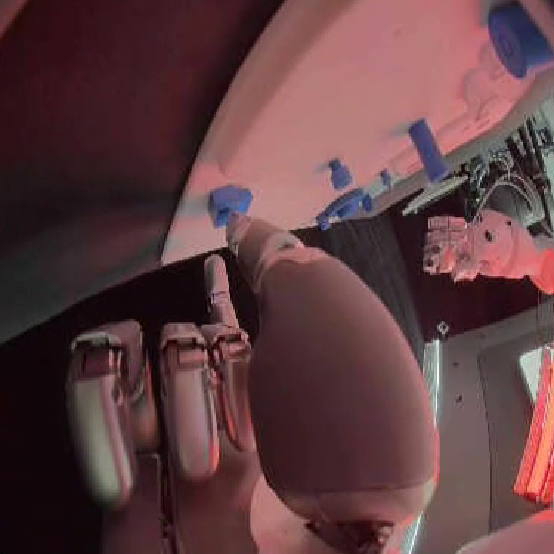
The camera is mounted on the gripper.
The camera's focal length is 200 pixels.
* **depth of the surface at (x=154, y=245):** 13.8 cm
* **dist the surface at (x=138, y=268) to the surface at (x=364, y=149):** 19.4 cm
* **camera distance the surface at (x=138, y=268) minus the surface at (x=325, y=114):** 7.3 cm
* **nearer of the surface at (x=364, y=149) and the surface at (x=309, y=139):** the surface at (x=309, y=139)
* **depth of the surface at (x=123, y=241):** 10.8 cm
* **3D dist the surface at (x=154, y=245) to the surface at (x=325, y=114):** 13.7 cm
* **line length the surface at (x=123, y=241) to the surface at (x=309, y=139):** 12.3 cm
